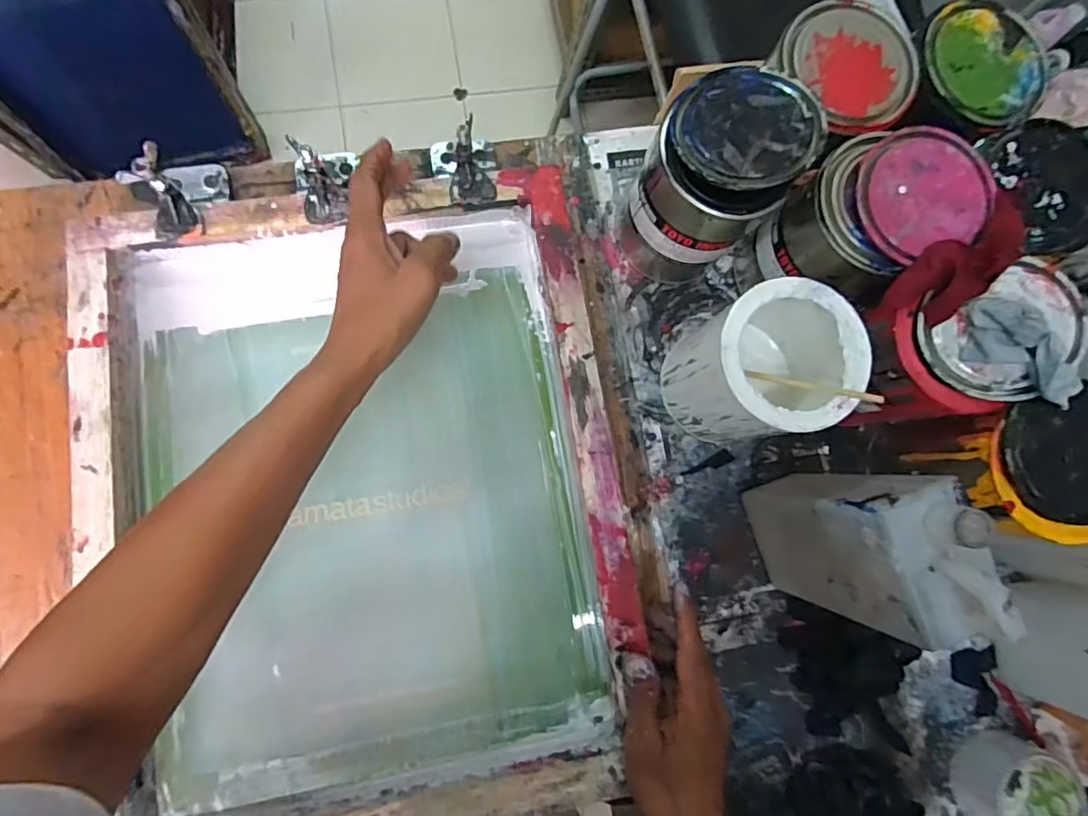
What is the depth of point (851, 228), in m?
0.424
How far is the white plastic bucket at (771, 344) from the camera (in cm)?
47.1
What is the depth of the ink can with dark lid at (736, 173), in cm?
44.9
